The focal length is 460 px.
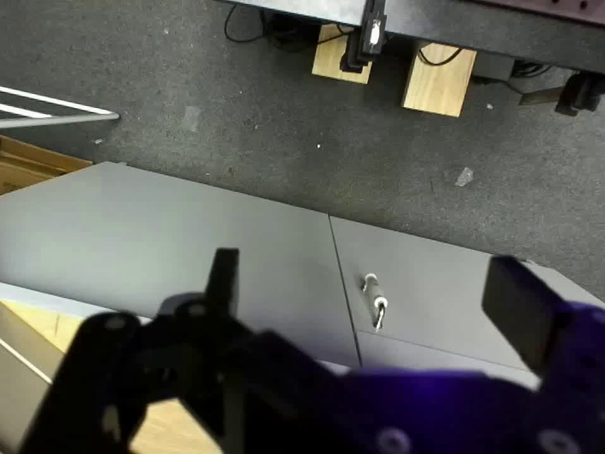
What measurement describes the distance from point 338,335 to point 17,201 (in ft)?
1.687

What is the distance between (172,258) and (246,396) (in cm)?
55.1

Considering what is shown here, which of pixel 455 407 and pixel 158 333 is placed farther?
pixel 158 333

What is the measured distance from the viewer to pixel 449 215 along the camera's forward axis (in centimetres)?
122.5

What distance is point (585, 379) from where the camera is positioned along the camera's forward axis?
0.090 meters

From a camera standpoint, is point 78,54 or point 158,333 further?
point 78,54

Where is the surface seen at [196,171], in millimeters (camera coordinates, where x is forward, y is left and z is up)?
(1198, 280, 145)

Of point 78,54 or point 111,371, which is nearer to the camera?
point 111,371

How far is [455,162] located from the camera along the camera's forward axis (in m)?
1.198

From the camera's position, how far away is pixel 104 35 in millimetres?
1124

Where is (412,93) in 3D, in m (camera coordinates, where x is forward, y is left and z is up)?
(1.063, -0.244, 0.301)

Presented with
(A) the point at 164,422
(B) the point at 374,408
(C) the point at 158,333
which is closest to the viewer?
(B) the point at 374,408

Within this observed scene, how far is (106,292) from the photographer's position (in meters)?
0.474

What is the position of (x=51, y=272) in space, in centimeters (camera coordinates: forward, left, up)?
(48.7, 27.6, -4.9)

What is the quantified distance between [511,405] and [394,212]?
1.152 meters

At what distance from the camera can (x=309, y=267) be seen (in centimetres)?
73.1

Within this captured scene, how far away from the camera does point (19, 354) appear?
0.360 m

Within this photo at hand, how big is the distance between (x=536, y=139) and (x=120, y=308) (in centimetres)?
109.3

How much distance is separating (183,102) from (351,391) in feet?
3.856

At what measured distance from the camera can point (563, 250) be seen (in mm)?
1245

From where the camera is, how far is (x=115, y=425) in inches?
3.18

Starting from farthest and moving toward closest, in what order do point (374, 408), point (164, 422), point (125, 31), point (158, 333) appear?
1. point (125, 31)
2. point (164, 422)
3. point (158, 333)
4. point (374, 408)

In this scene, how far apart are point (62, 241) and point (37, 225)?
0.201 feet
